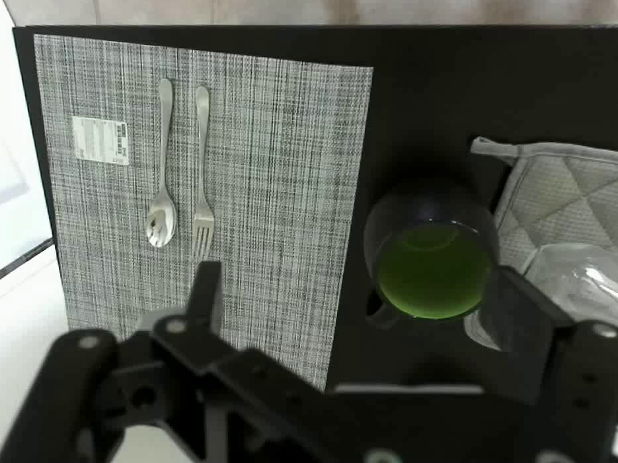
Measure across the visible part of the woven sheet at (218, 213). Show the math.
Real size ≈ 33.2 cm
Edge pixels: (54, 197), (349, 227)
Size in the image = √((349 − 54)² + (227 − 197)²) = 297 px
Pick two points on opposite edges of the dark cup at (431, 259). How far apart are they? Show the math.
Real size ≈ 11.2 cm
Edge pixels: (431, 179), (431, 318)
Size in the image = 318 − 179 = 139 px
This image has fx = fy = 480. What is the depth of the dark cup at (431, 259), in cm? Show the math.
Depth = focal length × real size ÷ size in the image = 480 × 11.2 ÷ 139 = 38.7 cm
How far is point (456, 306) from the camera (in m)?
0.373
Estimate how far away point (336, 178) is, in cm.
46.1
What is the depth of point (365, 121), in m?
0.433
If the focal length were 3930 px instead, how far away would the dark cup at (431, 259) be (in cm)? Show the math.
Depth = focal length × real size ÷ size in the image = 3930 × 11.2 ÷ 139 = 316.7 cm
